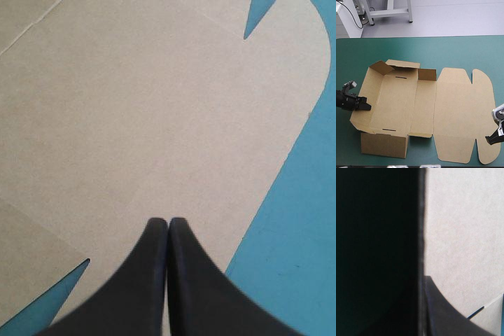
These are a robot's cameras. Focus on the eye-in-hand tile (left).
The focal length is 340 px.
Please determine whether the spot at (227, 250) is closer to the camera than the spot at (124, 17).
Yep.
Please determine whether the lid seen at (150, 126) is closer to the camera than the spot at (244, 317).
Nope.
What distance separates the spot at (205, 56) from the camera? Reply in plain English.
Depth: 360 millimetres.
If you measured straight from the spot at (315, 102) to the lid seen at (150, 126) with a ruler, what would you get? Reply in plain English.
It's about 178 millimetres.
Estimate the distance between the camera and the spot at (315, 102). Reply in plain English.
Close to 364 millimetres.
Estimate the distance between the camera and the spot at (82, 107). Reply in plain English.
Maybe 321 millimetres.
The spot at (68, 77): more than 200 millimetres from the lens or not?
Yep.
